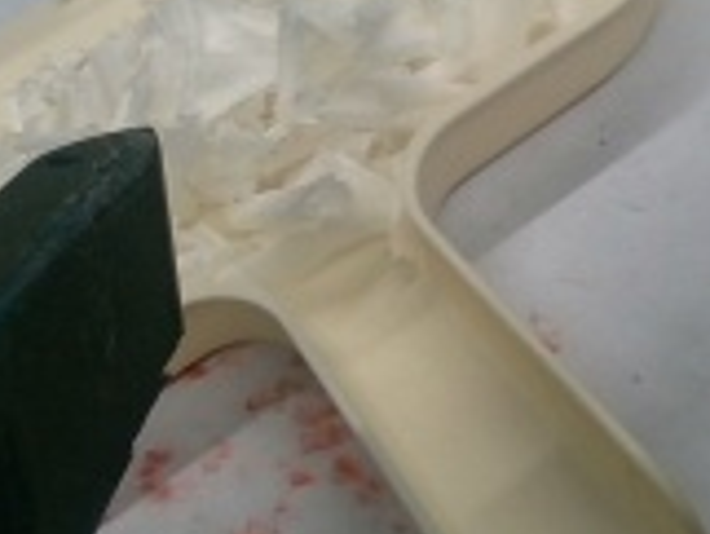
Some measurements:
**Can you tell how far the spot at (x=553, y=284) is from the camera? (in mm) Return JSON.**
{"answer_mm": 146}

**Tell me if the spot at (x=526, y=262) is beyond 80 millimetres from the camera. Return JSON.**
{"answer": true}

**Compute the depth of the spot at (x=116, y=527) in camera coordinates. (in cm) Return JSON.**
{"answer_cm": 14.7}

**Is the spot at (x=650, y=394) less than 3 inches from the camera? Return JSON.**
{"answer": false}

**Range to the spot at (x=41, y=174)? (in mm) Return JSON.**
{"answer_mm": 98}

